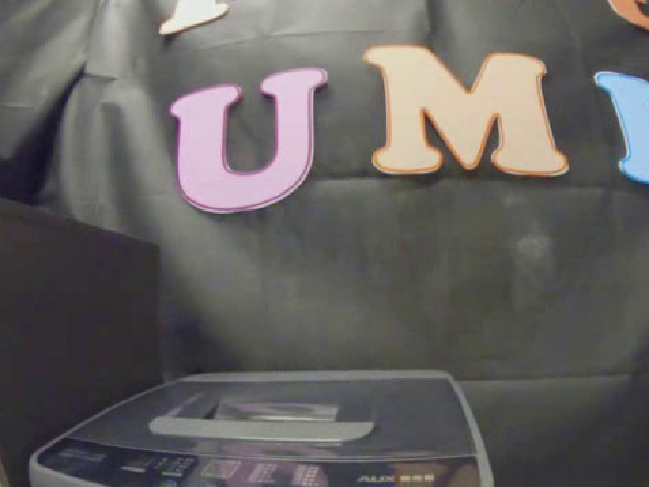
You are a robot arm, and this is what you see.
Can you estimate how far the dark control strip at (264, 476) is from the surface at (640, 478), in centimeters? My estimate is 72 cm.
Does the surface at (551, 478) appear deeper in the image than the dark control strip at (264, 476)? yes
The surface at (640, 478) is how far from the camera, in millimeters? Approximately 530 mm.
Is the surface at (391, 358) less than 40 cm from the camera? no
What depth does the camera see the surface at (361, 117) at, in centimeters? Its depth is about 73 cm.
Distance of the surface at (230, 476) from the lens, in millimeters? Depth: 251 mm.
